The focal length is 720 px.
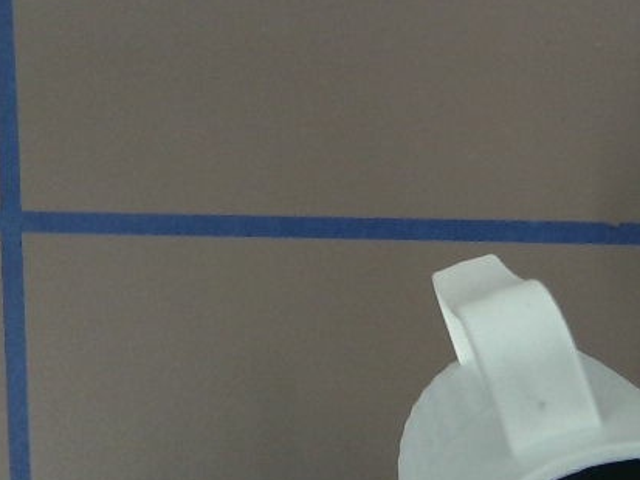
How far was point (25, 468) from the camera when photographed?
13.92 inches

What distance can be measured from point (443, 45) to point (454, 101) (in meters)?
0.024

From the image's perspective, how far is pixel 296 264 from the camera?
12.73 inches

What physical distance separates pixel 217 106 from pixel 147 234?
0.066m

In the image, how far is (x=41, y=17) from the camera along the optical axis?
32.2 cm

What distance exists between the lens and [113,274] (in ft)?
1.099

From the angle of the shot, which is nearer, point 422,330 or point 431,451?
point 431,451

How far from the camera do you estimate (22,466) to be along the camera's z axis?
0.354 metres

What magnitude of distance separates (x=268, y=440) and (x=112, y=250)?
112mm

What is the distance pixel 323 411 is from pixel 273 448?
29 mm

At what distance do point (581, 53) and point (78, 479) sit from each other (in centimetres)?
29.9

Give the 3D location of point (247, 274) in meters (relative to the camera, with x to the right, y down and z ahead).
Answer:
(-0.032, 0.015, 0.327)

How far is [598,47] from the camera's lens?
293 mm

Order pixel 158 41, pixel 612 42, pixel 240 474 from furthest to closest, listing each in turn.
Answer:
1. pixel 240 474
2. pixel 158 41
3. pixel 612 42

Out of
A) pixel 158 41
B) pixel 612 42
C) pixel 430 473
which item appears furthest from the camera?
pixel 158 41

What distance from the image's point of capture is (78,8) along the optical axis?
0.320 m

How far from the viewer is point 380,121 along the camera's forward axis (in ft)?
1.015

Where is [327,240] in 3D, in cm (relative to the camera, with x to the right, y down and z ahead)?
(0.4, 0.0, 32.0)

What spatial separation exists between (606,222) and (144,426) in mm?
228

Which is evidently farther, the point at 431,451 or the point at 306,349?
the point at 306,349

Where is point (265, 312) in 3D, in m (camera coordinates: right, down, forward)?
(-0.024, 0.032, 0.328)

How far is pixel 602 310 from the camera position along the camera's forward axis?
12.14 inches
